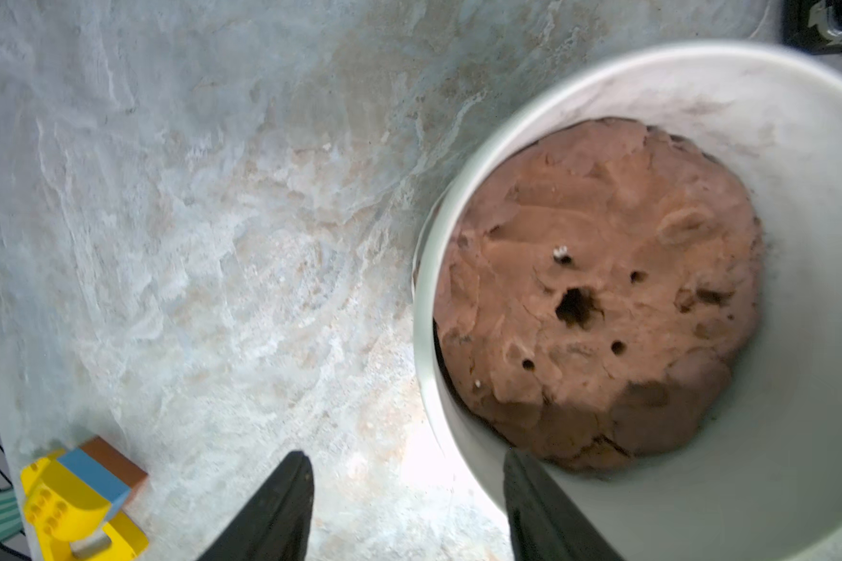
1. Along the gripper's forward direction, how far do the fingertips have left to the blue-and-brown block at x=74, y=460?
Around 13.2 cm to go.
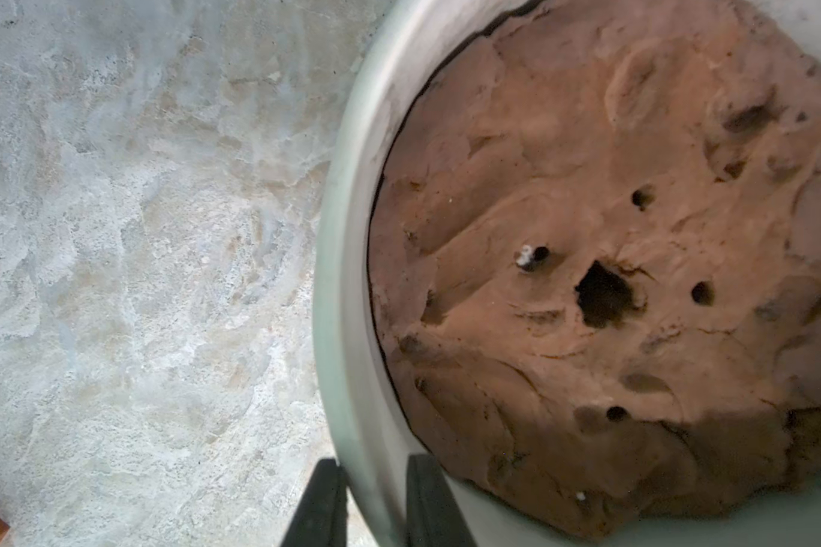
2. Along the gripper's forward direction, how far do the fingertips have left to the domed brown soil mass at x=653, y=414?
Around 4.1 cm to go.
